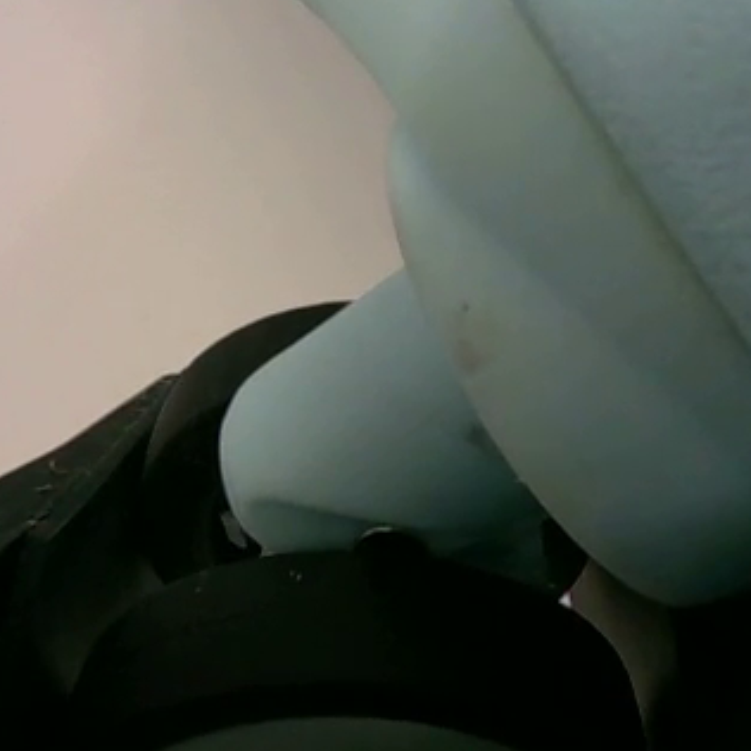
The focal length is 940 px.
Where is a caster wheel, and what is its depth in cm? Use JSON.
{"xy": [388, 704], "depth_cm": 7.6}
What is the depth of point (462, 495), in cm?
8.3
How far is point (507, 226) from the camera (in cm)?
6.4
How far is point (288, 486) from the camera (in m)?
0.089
